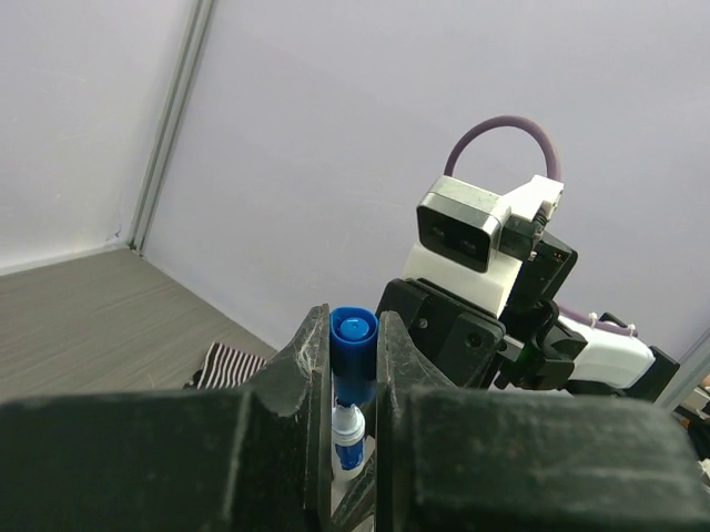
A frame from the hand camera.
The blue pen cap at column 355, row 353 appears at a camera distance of 0.124 meters.
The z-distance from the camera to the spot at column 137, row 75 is 0.765 meters.
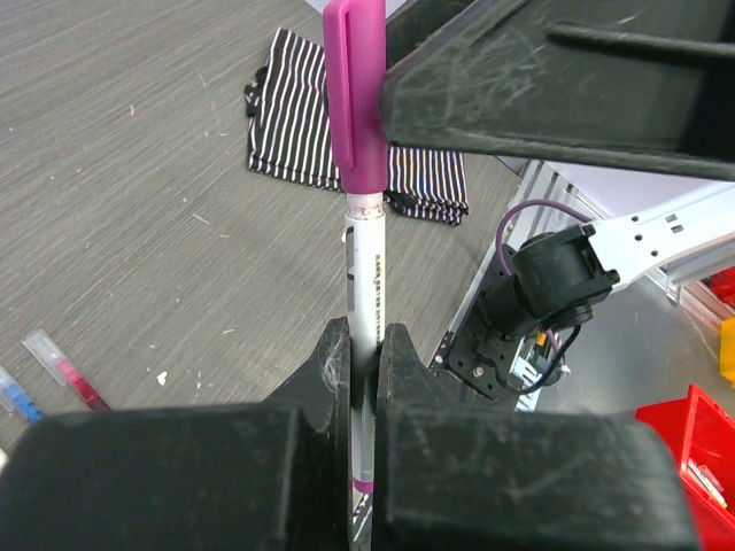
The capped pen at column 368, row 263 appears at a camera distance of 0.111 meters.
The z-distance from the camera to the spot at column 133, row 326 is 0.361 meters.
